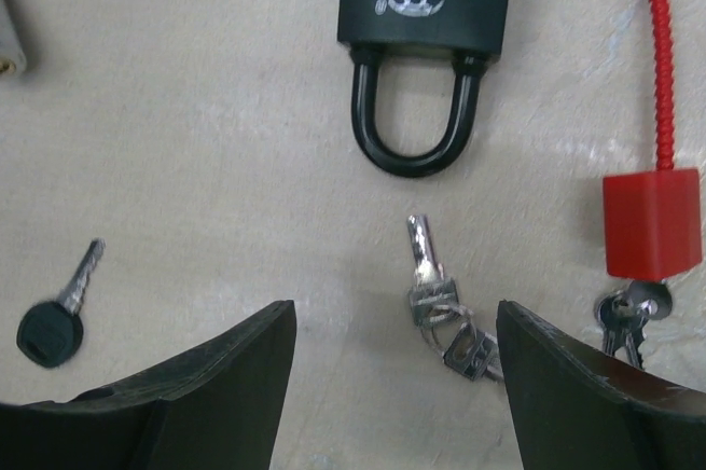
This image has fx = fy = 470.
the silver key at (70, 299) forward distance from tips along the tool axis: 3.5 centimeters
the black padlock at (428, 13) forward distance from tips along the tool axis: 6.0 centimeters
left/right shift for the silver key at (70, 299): left: 14.1 centimeters
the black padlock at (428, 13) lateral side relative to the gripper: right
